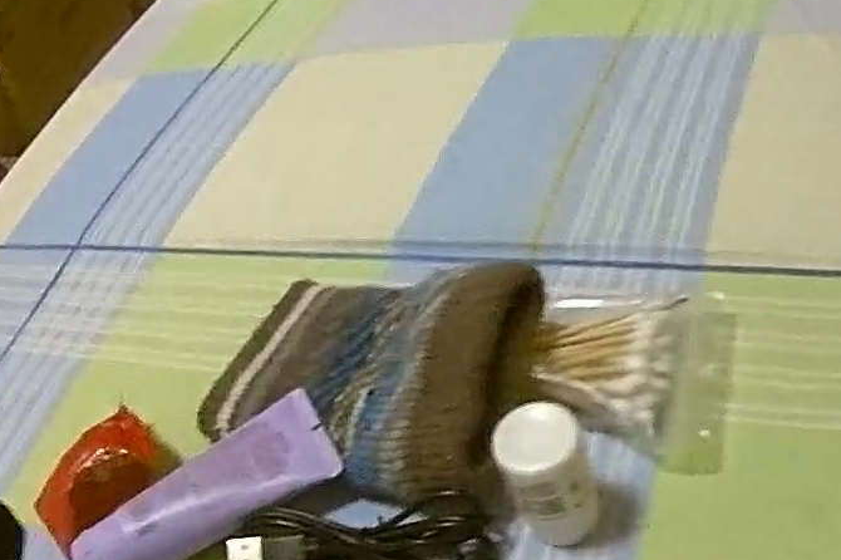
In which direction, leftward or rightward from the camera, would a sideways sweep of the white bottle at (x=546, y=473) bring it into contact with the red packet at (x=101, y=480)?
leftward
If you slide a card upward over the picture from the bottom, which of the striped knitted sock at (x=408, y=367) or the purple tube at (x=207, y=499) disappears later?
the striped knitted sock
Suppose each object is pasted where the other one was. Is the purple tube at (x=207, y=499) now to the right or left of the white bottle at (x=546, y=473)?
right
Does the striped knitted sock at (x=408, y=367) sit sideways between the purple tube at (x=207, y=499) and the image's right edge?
yes
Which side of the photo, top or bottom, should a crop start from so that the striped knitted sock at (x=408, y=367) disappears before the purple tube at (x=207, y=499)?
top
